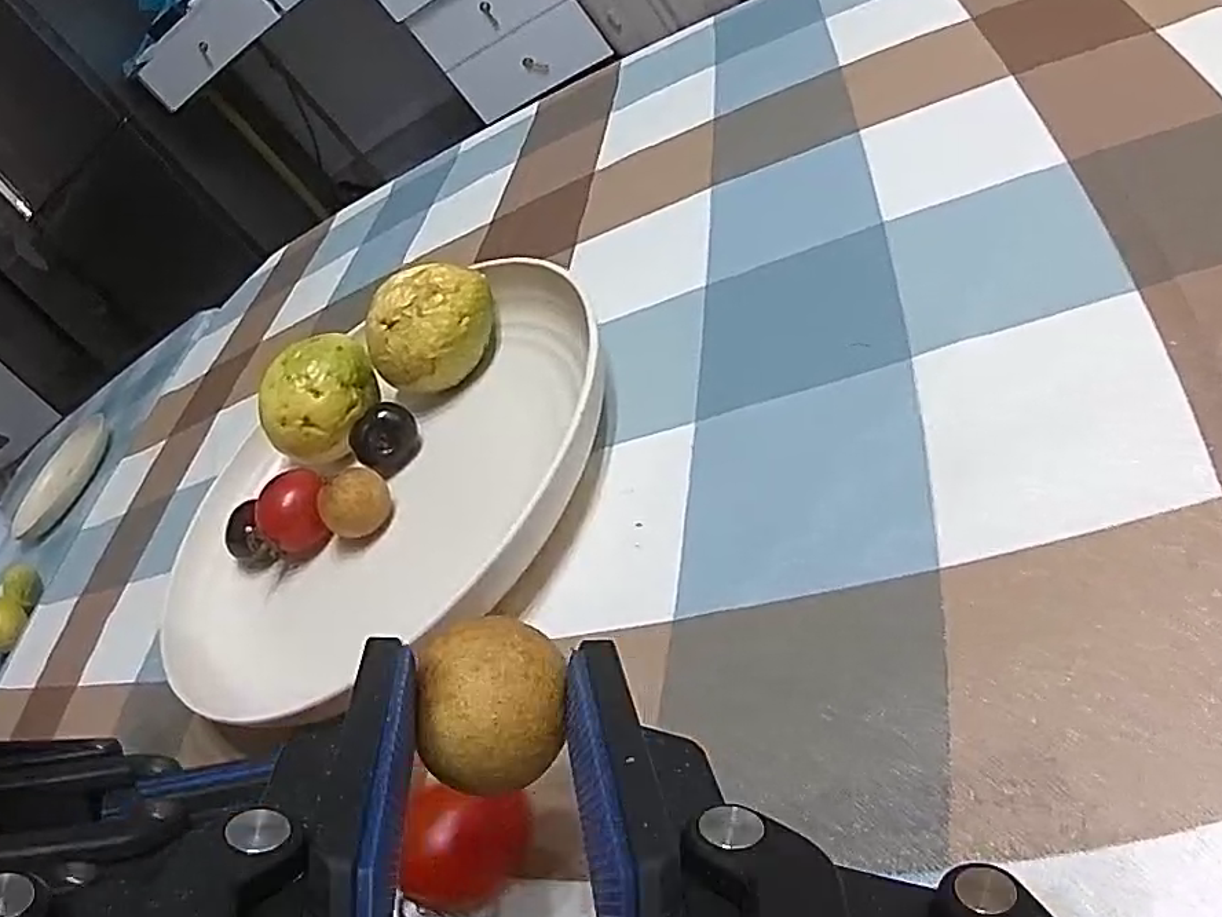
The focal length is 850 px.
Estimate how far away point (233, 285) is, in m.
2.353
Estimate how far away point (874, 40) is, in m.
0.323
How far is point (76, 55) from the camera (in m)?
1.824
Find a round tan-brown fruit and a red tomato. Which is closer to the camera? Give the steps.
Round tan-brown fruit: pixel (489, 676), depth ≈ 12.1 cm
Red tomato: pixel (291, 521), depth ≈ 31.1 cm
Depths: 12.1 < 31.1
Answer: round tan-brown fruit
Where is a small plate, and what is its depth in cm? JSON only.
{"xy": [267, 645], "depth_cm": 30.1}
